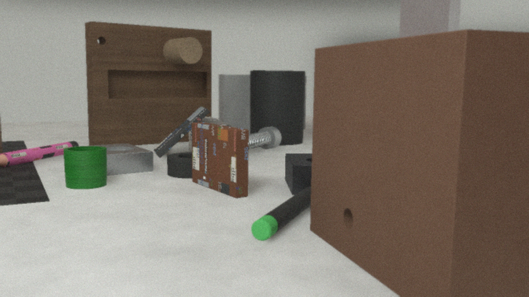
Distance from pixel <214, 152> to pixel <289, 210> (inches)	5.0
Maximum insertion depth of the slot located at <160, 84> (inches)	0.6
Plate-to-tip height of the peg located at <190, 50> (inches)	2.0
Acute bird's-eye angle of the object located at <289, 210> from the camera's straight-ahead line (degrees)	21
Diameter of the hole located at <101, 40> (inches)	0.4
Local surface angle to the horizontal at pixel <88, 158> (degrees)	90
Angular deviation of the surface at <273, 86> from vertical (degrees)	0
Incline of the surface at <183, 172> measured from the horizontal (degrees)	90
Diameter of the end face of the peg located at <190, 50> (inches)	1.5
